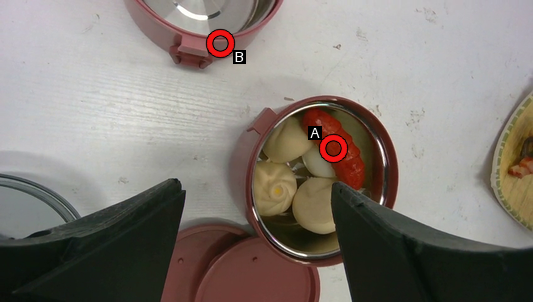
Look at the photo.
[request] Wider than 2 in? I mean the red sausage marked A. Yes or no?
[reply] No
